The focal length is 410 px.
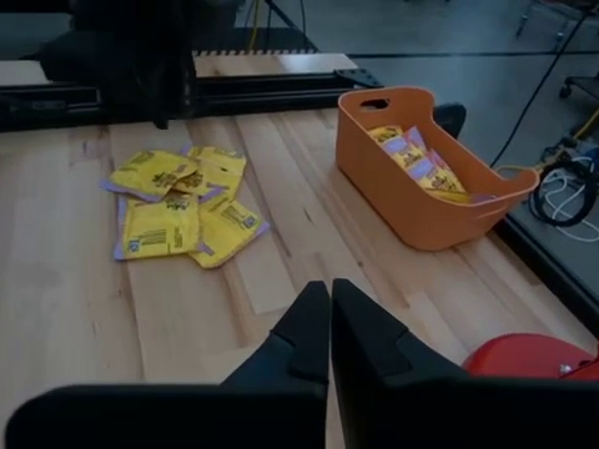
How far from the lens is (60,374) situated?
0.895 ft

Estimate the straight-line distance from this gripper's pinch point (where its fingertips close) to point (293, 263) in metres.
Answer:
0.274

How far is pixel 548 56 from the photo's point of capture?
3588mm

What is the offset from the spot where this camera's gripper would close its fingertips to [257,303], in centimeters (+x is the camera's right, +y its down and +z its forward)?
(-4.1, 4.8, 23.4)

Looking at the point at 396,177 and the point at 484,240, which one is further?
the point at 484,240

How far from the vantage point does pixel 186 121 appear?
0.522 meters

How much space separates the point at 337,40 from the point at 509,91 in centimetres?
130.7

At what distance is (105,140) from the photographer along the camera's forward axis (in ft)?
1.526

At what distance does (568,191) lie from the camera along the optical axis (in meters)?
2.073

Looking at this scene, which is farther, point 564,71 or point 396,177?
point 564,71

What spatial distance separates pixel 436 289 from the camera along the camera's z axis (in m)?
0.389

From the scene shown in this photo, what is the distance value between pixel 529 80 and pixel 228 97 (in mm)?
3299

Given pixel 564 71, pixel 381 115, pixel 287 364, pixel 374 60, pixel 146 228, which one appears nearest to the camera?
pixel 287 364

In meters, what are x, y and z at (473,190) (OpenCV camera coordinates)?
(0.200, -0.039, 0.475)

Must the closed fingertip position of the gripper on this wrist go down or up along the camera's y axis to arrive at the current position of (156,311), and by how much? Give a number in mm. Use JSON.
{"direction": "down", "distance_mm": 51}

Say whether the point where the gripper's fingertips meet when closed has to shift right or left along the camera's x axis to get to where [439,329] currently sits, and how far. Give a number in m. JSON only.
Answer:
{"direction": "right", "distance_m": 0.117}

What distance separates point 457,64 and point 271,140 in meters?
3.116

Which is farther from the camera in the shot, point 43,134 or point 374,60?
point 374,60

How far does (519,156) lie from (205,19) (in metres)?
2.372

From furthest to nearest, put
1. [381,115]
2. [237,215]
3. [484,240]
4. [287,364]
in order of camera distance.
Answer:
1. [381,115]
2. [484,240]
3. [237,215]
4. [287,364]

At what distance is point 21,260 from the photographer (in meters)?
0.331

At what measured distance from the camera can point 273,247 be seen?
392 millimetres

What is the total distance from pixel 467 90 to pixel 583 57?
147.8cm

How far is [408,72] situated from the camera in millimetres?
2910

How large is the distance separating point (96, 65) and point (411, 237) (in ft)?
1.024

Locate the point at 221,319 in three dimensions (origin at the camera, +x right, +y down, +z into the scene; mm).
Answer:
(-64, 78, 326)

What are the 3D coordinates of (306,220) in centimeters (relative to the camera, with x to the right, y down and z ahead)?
(0.7, -0.5, 42.7)
